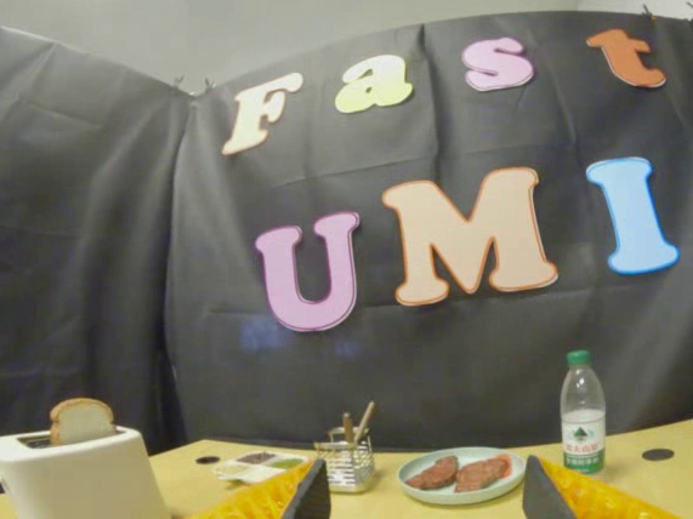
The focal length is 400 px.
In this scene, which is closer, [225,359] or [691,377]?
[691,377]

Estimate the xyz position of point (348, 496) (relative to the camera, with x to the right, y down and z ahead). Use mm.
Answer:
(-17, 428, 531)

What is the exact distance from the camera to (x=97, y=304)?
970mm

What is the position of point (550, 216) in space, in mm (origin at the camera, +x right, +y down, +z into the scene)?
(446, -123, 803)

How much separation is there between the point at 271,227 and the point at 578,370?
35.43 inches

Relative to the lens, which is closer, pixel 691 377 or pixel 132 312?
pixel 691 377

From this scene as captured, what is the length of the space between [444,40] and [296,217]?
0.769 m

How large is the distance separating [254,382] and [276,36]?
56.23 inches

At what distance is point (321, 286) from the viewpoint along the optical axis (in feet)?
3.321

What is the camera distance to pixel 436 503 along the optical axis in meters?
0.445

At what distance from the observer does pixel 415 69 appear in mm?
1047

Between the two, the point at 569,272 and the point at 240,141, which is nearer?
the point at 569,272

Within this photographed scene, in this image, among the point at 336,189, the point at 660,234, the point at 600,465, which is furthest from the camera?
the point at 336,189

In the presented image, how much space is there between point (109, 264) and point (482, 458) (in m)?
1.112

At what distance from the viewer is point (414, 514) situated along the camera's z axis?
43.2 centimetres

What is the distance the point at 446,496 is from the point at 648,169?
0.896m

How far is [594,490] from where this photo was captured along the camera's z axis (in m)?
0.085

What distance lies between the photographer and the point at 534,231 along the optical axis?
0.811 metres

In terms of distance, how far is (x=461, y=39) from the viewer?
3.326 ft

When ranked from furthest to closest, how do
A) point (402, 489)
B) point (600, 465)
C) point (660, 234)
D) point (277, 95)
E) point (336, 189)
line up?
point (277, 95)
point (336, 189)
point (660, 234)
point (402, 489)
point (600, 465)

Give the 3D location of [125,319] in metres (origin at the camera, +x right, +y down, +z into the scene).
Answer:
(-0.663, 0.170, 1.035)

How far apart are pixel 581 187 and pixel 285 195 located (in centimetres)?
77.8

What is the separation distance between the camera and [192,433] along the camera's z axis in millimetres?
1062
